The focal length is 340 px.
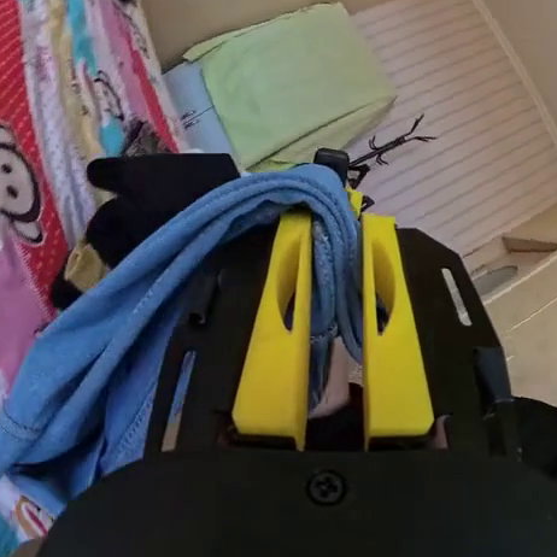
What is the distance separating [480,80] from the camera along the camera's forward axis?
1.93 metres

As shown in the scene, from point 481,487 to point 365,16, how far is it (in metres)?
2.84

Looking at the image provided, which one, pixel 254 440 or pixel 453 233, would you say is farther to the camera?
pixel 453 233

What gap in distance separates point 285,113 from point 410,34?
120.7cm

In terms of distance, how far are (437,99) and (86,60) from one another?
2242mm

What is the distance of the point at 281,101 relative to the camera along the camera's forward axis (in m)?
1.94

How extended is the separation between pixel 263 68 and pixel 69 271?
6.591 ft

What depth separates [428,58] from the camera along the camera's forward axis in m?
1.97

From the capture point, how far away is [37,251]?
42.6 cm

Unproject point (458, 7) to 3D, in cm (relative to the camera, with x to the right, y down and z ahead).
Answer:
(133.8, -209.1, 183.3)

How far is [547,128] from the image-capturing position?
187.0 centimetres

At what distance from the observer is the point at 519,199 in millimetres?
2036

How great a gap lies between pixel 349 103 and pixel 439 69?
2.725 feet

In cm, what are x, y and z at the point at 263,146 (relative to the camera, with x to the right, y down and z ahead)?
(-11.0, -79.6, 198.2)

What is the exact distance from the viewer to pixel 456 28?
1.88 meters

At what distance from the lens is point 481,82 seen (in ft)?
6.33

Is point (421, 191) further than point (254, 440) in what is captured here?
Yes

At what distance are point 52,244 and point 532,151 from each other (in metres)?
2.81

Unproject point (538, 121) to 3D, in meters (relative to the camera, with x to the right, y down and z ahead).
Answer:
(1.949, -1.156, 1.884)

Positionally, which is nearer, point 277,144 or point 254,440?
point 254,440

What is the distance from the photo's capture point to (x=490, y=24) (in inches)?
70.91
